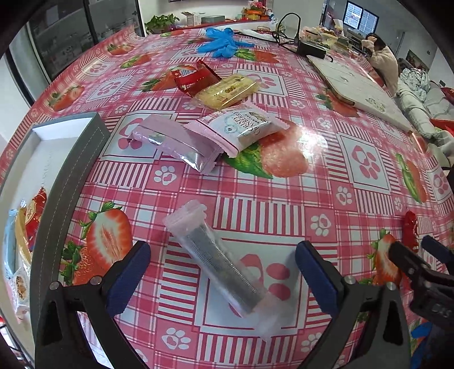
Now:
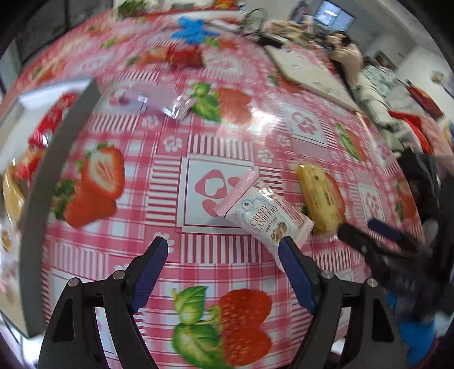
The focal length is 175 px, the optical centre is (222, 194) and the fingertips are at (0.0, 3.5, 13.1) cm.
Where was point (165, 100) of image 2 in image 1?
[184, 143]
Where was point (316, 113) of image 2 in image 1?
[377, 143]
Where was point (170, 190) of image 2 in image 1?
[188, 281]
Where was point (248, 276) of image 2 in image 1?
out of view
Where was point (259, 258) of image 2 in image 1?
[290, 358]
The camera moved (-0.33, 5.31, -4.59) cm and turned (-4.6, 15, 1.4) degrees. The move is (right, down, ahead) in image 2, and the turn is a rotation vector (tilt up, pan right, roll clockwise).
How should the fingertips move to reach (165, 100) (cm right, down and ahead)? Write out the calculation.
Match in image 1: (184, 143)
Lens distortion: too large to triangulate
Depth by eye: about 16.3 cm
Right of the camera: about -6.3 cm
Down from the camera: about -10.1 cm
Offset = (right, down, depth) - fingertips = (-6.3, -10.1, 16.3) - (0.0, 3.5, 13.1) = (-6.3, -13.6, 3.2) cm
Between the fingers? no
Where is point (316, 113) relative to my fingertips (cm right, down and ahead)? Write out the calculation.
Match in image 1: (377, 143)
Lens distortion: too large to triangulate
Depth by eye: about 25.0 cm
Right of the camera: about 16.4 cm
Down from the camera: about -14.1 cm
Offset = (right, down, depth) - fingertips = (16.4, -14.1, 25.0) - (0.0, 3.5, 13.1) = (16.4, -17.6, 11.9) cm
Between the fingers? no
